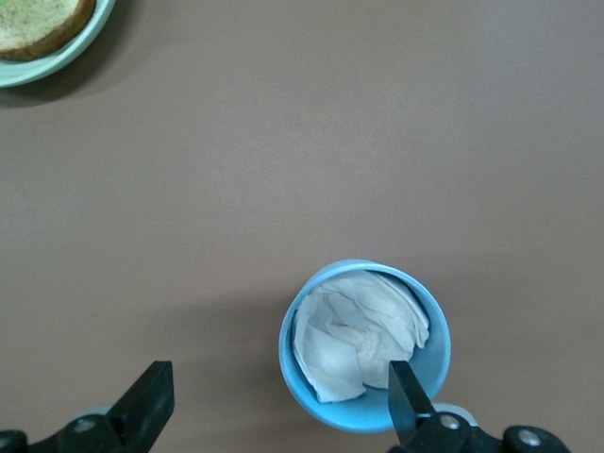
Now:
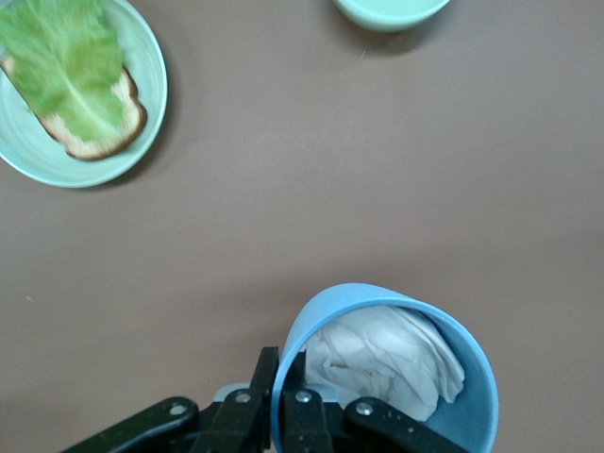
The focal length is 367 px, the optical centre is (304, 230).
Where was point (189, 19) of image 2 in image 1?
out of view
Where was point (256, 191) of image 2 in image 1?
[245, 119]
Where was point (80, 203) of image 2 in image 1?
out of view
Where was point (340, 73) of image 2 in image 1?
out of view
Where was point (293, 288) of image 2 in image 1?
[290, 265]
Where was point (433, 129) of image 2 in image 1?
[507, 46]
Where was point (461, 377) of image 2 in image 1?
moved
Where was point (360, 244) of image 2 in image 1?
[392, 207]
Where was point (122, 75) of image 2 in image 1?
out of view
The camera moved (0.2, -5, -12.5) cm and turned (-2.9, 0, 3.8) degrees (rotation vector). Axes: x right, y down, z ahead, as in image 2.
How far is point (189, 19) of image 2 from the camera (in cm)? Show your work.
Match in image 1: out of view, so can't triangulate
Depth: about 37.5 cm
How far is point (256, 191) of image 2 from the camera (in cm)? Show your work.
Match in image 1: (245, 119)
Lens distortion: small
With the camera's turn undone = (245, 119) rotated by (2.9, 0, -3.8) degrees = (236, 103)
Parallax in y = 103 - 191 = -88 px
Pixels from centre = 103 - 230 = -127 px
Depth = (focal length * move down - pixels from centre * move ahead) / parallax = (367 * (-5) - (-127) * (-12.5)) / (-88) = (-1835 - 1587.5) / (-88) = -3422.5 / (-88) = 38.9 cm
